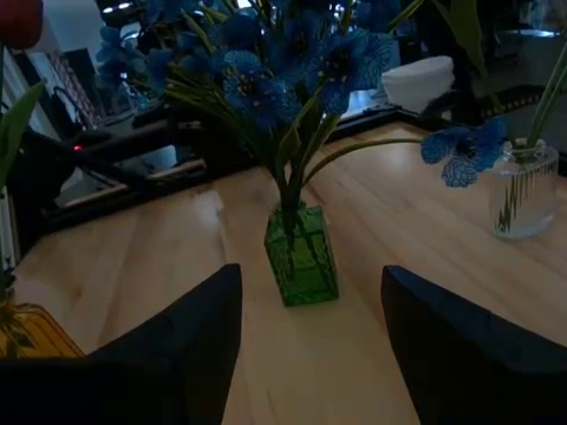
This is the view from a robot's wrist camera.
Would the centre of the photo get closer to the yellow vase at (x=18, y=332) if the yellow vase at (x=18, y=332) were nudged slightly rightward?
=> yes
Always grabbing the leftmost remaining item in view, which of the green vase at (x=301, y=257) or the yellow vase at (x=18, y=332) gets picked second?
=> the green vase
